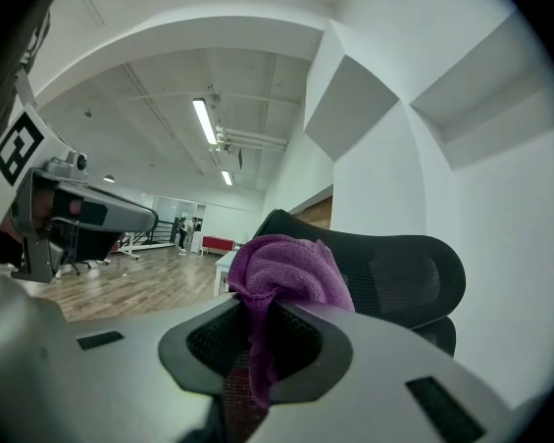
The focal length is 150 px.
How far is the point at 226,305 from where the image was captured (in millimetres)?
77

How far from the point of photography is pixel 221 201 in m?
4.396

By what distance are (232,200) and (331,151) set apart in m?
4.194

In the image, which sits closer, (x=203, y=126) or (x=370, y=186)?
(x=370, y=186)

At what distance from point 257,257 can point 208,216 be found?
4775mm

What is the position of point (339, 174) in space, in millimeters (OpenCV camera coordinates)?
(271, -197, 599)

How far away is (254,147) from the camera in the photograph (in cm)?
268.3

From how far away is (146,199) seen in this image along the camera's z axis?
3.750 m

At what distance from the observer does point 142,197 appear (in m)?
3.665

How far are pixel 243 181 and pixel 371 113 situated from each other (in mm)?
4408

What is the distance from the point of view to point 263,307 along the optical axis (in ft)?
0.292

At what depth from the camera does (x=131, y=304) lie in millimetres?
1128

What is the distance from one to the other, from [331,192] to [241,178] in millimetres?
4006

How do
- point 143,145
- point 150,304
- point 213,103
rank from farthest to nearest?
point 143,145
point 213,103
point 150,304

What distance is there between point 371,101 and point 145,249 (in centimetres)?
538.3

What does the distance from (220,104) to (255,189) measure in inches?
108.84

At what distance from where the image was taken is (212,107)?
2.062 meters

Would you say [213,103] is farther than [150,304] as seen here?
Yes

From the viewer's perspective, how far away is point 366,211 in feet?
1.361

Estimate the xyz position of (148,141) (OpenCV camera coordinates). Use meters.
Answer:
(-3.413, -2.206, 2.799)

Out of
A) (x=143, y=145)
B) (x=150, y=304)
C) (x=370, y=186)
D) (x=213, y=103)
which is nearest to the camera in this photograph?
(x=370, y=186)

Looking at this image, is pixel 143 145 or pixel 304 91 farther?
pixel 143 145

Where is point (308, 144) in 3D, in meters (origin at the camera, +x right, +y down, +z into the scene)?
(0.302, -0.710, 1.274)
